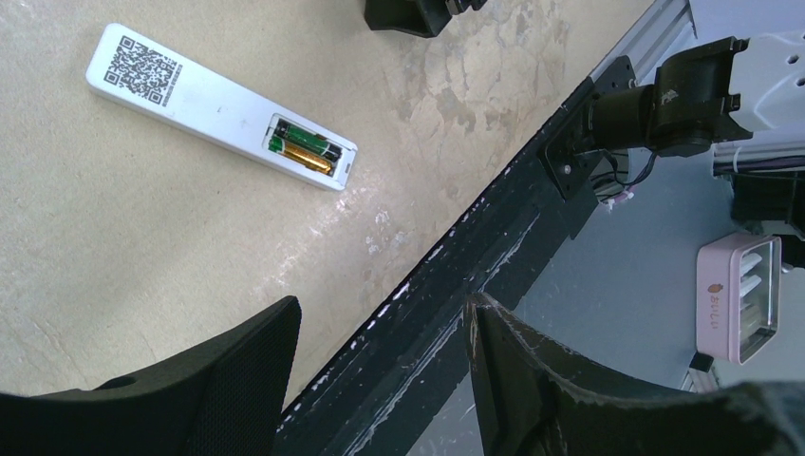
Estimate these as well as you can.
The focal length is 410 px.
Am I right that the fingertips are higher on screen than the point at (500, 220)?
no

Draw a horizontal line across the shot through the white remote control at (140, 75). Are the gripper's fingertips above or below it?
below

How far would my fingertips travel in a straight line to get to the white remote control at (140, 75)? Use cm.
17.7

